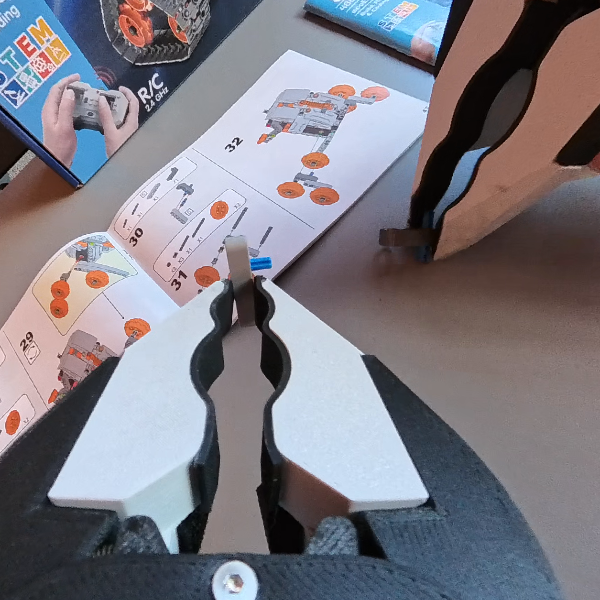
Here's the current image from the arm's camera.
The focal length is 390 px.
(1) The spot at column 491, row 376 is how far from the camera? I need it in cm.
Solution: around 17.5 cm
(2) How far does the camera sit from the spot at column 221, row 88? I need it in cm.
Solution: around 28.6 cm
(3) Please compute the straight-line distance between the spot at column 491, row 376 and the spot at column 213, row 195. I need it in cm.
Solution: around 17.9 cm
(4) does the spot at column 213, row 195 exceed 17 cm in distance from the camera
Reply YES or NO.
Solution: YES
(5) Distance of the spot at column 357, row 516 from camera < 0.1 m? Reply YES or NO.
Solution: YES
